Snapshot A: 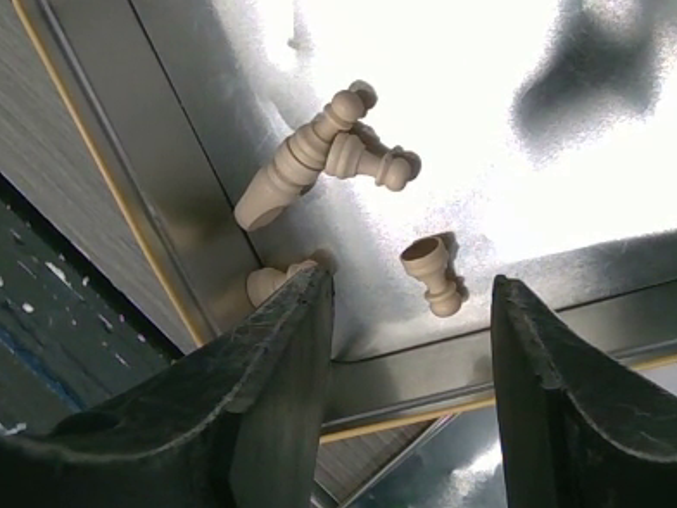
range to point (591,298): 25.7 cm
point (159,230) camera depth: 25.4 cm
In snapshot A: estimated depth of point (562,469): 7.3 cm
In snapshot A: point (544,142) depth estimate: 24.0 cm
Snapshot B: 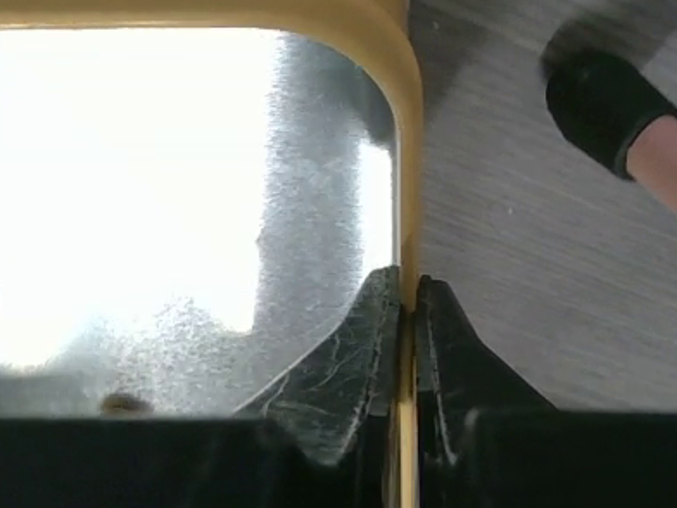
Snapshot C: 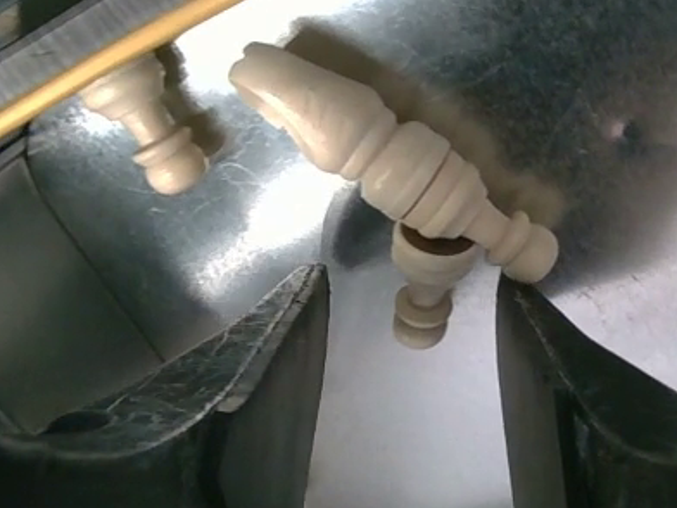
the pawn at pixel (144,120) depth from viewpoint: 14.2 cm
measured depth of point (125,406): 8.7 cm
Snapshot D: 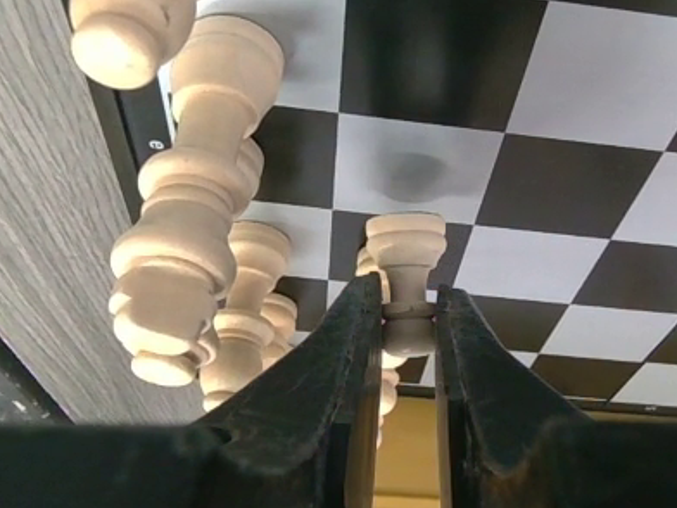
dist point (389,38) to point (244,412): 6.9 cm
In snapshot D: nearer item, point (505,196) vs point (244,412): point (244,412)
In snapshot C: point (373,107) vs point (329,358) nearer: point (373,107)
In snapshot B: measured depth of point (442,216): 19.0 cm
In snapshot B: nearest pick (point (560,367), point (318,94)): point (318,94)
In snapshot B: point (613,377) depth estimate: 23.5 cm
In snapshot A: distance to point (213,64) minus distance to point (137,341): -7.4 cm
